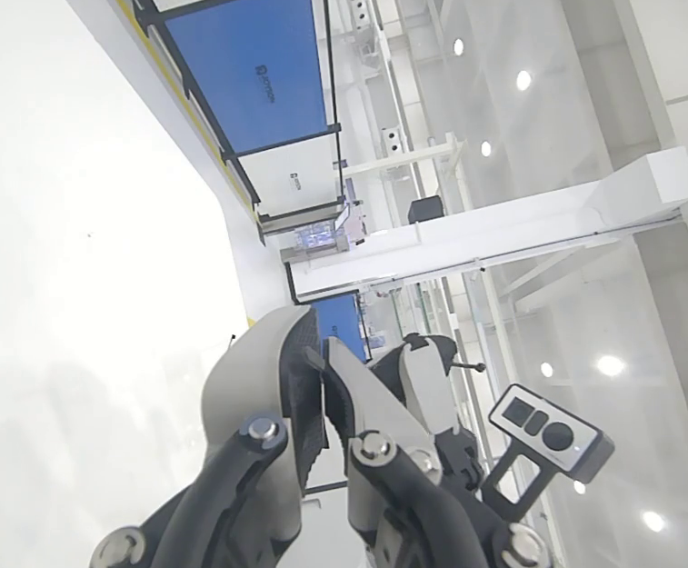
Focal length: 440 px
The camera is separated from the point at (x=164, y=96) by 208.5 cm.
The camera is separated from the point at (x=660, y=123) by 273.3 cm.
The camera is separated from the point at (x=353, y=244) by 333.7 cm.
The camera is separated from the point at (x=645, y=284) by 309.2 cm.
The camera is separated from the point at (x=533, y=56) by 377.1 cm.
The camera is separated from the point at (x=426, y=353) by 19.8 cm.
